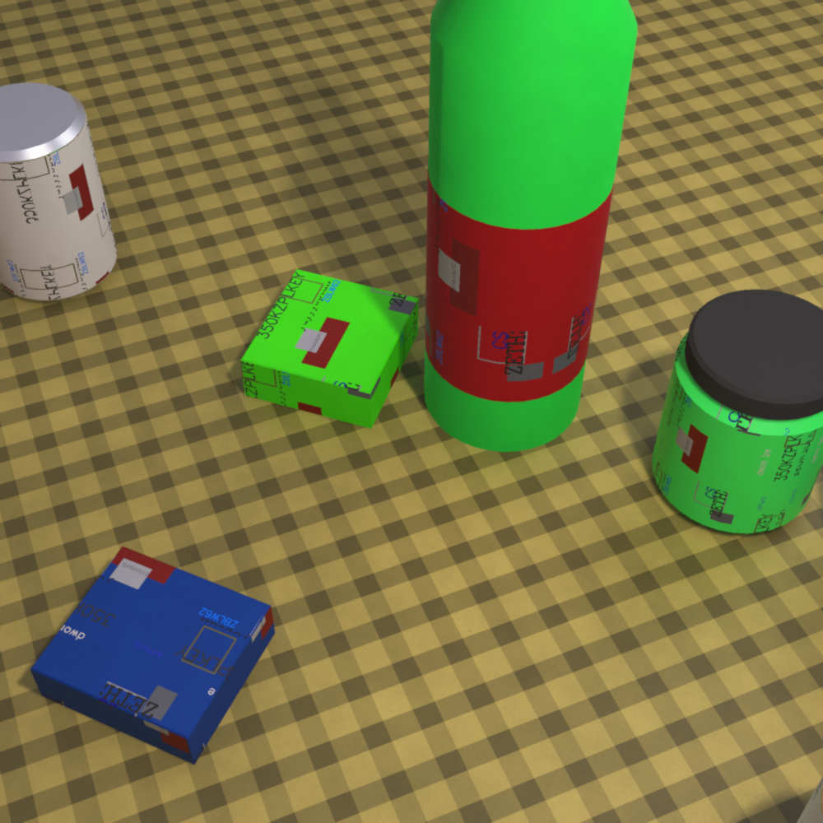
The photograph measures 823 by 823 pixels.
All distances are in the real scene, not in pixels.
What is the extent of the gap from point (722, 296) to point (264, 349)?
246 millimetres

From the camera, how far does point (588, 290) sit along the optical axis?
23.76 inches

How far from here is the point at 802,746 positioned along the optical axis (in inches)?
21.76

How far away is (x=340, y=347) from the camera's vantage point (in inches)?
26.73

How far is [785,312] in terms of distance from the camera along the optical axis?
0.59m

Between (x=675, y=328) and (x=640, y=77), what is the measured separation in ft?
0.87

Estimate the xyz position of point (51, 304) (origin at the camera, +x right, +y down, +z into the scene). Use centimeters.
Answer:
(-21.8, -6.4, 74.4)

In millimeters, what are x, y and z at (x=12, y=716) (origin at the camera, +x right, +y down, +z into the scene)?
(-182, 139, 561)

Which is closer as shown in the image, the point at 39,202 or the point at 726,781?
the point at 726,781

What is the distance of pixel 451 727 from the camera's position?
0.56 metres

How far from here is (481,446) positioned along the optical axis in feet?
2.19

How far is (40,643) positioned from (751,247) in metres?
0.49

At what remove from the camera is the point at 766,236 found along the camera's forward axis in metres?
0.79

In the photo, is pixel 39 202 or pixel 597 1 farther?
pixel 39 202

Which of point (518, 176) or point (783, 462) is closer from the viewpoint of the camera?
point (518, 176)

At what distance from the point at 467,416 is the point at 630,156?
287mm

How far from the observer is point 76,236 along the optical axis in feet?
2.35

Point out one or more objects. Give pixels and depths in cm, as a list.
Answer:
- jar (744, 412): 56.7 cm
